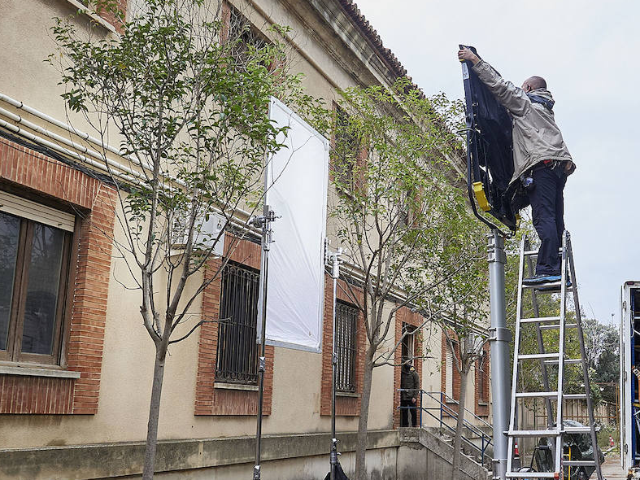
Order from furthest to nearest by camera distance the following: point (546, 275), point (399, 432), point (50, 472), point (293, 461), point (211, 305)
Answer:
point (399, 432), point (293, 461), point (211, 305), point (50, 472), point (546, 275)

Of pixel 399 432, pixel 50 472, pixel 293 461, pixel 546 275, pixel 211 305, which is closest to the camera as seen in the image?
pixel 546 275

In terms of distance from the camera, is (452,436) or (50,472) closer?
(50,472)

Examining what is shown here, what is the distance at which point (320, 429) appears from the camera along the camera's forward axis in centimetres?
1312

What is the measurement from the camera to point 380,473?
49.3ft

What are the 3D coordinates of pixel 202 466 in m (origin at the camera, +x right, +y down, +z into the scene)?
(-1.53, 2.96, 9.31)

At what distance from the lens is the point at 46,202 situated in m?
7.92

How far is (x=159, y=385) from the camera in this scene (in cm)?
533

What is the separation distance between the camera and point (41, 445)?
7.26m

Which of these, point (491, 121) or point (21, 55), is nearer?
point (491, 121)

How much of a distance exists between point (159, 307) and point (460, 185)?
5.56 meters

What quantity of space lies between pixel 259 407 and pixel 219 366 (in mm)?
5554

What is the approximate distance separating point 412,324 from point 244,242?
8254 mm

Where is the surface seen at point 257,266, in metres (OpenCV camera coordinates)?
(-0.95, 0.42, 11.22)

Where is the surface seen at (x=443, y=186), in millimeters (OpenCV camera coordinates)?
(1883, -800, 10841)

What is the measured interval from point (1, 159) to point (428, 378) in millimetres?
14348

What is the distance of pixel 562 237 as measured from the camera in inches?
216

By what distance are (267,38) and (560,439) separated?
760 cm

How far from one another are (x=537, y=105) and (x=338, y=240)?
26.7 ft

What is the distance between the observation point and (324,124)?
9256 mm

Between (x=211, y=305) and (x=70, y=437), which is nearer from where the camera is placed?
(x=70, y=437)

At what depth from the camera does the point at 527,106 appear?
5552mm

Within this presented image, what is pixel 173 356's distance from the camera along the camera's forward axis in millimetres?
9367
